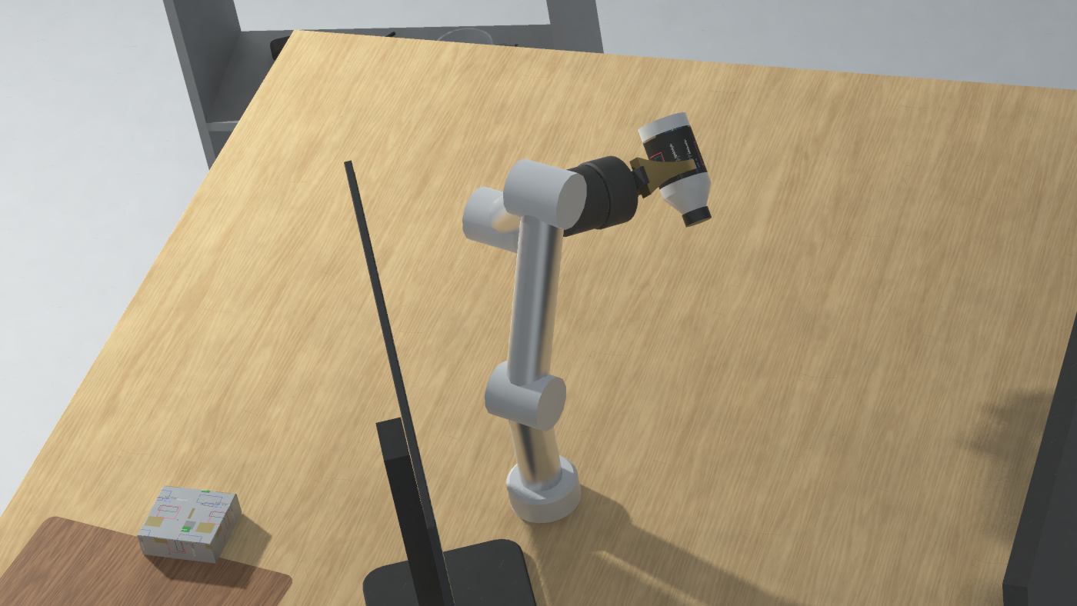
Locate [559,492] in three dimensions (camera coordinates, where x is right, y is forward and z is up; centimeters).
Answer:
(2.2, 316.3, -19.8)

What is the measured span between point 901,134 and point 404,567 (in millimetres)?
860

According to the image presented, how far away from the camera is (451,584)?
3120mm

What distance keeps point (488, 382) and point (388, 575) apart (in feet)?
0.757

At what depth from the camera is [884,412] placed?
3235 mm

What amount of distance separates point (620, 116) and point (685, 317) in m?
0.387

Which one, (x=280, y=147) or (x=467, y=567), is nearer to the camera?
(x=467, y=567)

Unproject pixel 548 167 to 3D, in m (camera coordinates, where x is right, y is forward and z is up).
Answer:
(0.010, 3.026, 0.135)

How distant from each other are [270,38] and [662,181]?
4.755 ft

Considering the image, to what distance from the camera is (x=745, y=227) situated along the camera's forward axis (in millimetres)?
3499

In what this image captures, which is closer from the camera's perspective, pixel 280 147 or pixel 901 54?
pixel 280 147

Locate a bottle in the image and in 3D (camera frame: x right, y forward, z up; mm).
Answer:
(679, 147), at (152, 3256, 167)

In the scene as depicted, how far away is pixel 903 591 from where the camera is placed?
9.965 feet

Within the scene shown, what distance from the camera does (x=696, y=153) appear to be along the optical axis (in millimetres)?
3266

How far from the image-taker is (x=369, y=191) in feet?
11.972

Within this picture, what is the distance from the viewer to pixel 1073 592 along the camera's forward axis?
2.643 meters

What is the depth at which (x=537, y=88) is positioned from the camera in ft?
12.322

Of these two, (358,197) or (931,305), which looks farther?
(931,305)
